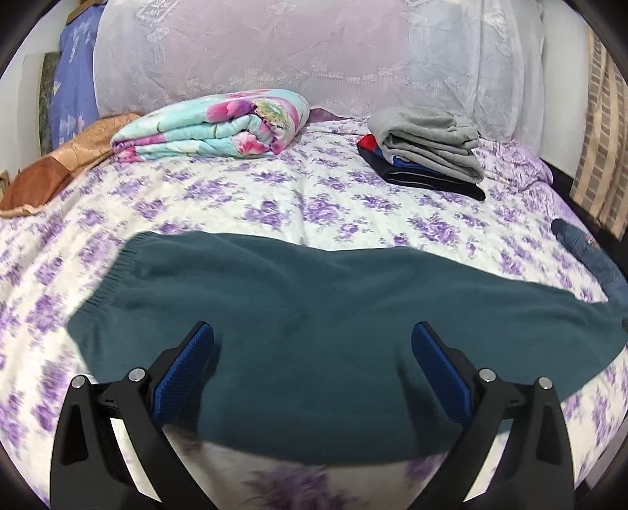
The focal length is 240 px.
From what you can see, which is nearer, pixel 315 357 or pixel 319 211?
pixel 315 357

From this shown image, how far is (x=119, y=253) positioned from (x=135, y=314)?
57mm

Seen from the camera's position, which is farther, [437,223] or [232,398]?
[437,223]

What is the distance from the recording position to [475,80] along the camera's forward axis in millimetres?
518

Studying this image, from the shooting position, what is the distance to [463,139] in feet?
1.20

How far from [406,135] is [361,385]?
15.68 inches

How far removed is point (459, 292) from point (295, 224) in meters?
0.17

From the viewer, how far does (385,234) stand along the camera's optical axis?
26.1 centimetres

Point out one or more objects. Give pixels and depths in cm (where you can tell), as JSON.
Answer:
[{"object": "purple-flowered sheet", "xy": [275, 196], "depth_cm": 27.5}, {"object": "orange cloth", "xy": [59, 169]}, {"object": "folded floral quilt", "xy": [212, 126], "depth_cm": 38.9}]

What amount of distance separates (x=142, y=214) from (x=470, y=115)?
0.96m

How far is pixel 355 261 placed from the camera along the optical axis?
197mm

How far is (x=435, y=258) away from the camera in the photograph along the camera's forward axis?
0.690ft

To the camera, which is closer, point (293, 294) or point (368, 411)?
point (368, 411)

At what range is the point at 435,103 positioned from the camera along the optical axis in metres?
0.61

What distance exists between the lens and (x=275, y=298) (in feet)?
0.50

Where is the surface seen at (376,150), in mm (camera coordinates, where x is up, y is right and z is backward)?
(215, 130, -442)

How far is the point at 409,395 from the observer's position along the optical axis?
11.2cm

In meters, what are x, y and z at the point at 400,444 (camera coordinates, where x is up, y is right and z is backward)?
(-0.095, 0.045, -0.089)
